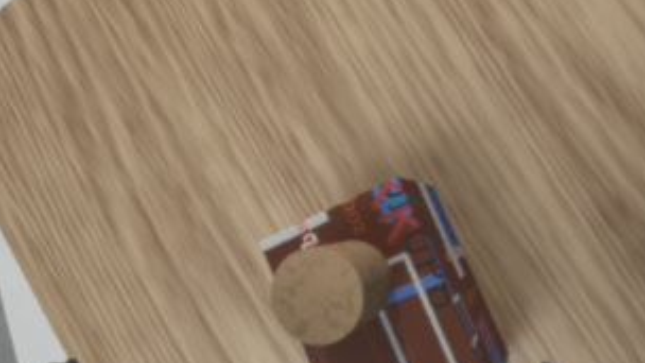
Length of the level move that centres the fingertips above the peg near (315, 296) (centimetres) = 1.7
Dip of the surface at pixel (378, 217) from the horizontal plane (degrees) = 0
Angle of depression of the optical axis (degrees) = 70
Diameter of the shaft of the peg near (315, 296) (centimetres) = 2.3
